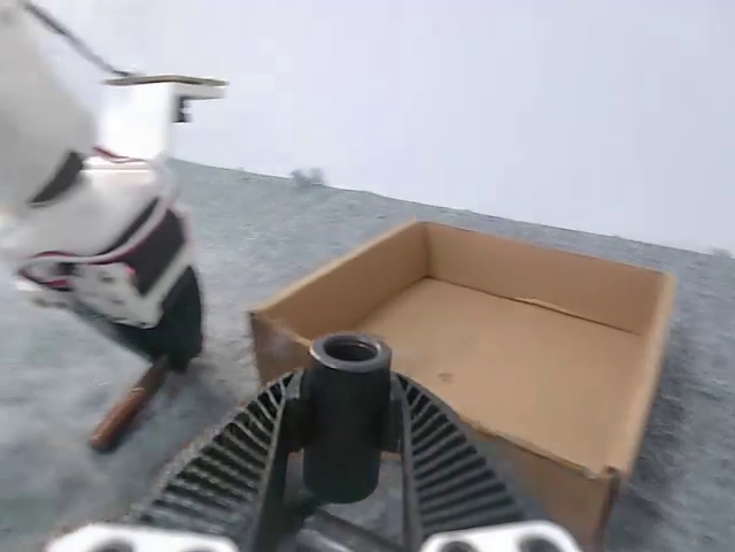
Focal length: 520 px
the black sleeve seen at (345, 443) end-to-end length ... 1.5 in
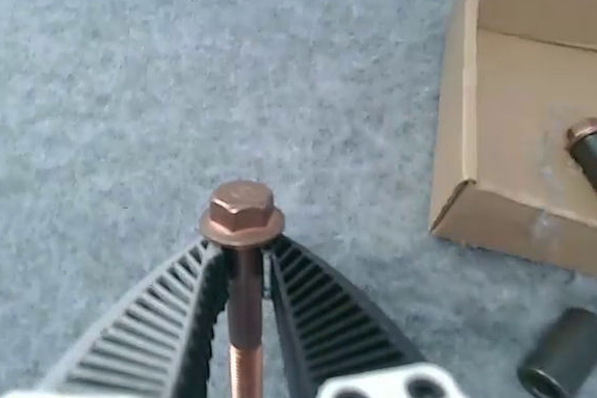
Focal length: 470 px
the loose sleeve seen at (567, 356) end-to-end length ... 1.4 in
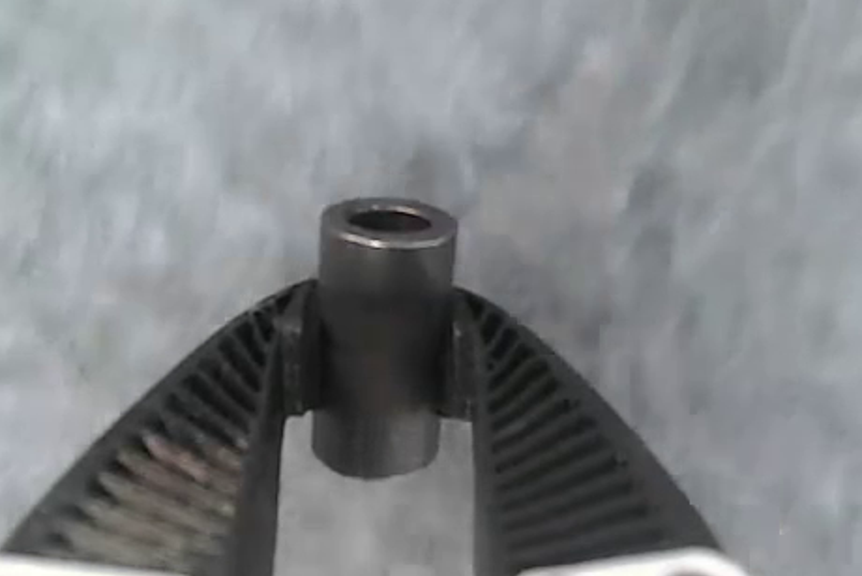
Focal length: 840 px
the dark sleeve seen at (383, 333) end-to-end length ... 1.5 in
